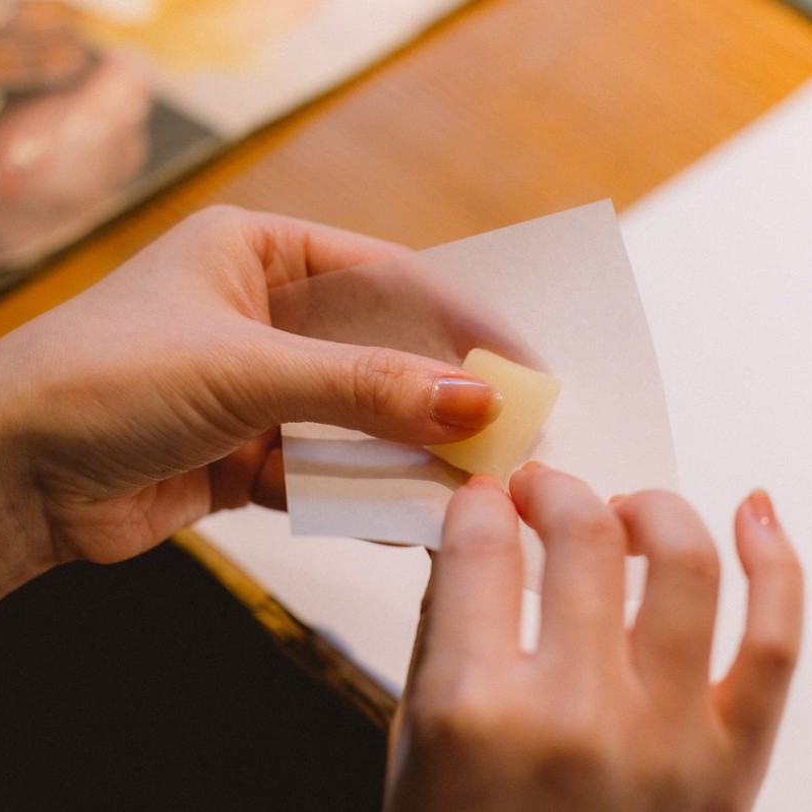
need width of the white paper at (547, 330)
[a] 2.0 inches
[b] 3.6 inches
=> b
Compared to 0.39 inches, is the pale yellow candy at (510, 420) wider?
[a] Yes
[b] No
=> a
How far apart, point to point, are the pale yellow candy at (510, 420) and the white paper at (547, 330)?
[a] 0.6 inches
[b] 0.3 inches
[c] 0.4 inches
[d] 1.0 inches
=> d
what is distance of the pale yellow candy at (510, 420) to the camera
[a] 32.4 inches
[b] 6.8 inches
[c] 14.8 inches
=> c
